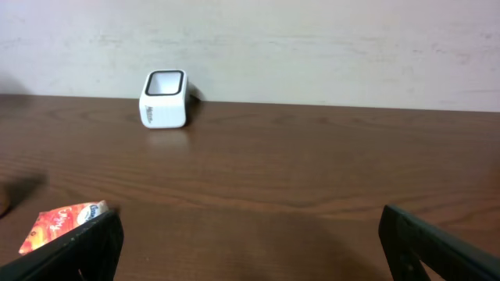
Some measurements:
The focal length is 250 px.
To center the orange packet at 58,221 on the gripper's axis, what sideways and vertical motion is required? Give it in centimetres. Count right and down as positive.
(-20.6, 12.2)
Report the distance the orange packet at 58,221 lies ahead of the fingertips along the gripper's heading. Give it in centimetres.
13.7
